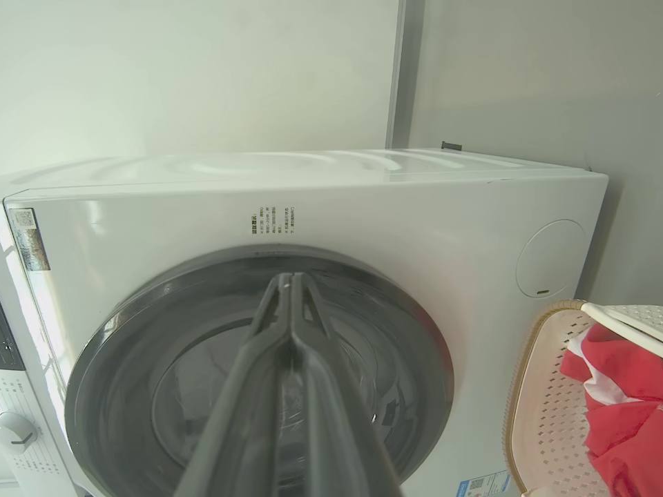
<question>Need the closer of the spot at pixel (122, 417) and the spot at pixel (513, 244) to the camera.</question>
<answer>the spot at pixel (122, 417)</answer>
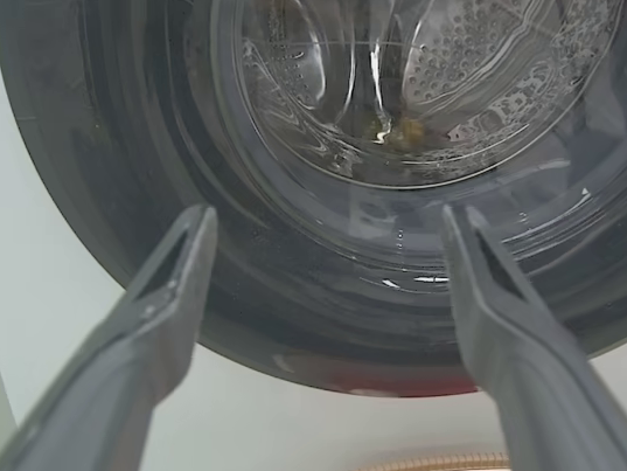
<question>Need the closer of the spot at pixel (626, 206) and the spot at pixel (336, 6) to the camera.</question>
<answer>the spot at pixel (336, 6)</answer>
